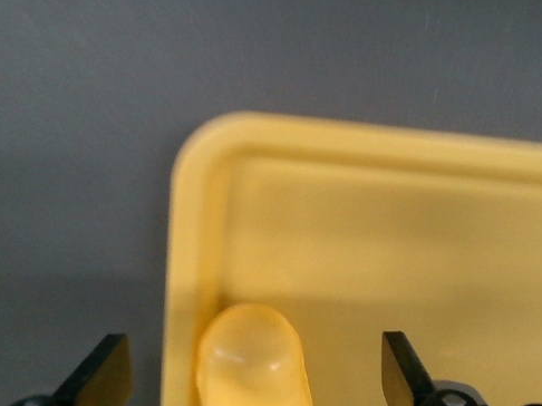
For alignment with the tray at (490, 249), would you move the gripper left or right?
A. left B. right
B
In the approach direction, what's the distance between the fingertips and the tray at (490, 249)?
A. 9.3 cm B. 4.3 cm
A
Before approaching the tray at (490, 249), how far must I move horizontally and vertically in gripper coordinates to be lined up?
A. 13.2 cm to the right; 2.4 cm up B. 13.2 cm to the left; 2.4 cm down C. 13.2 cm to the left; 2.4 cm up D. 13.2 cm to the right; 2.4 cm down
A
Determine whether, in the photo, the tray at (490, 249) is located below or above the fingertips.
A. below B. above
B
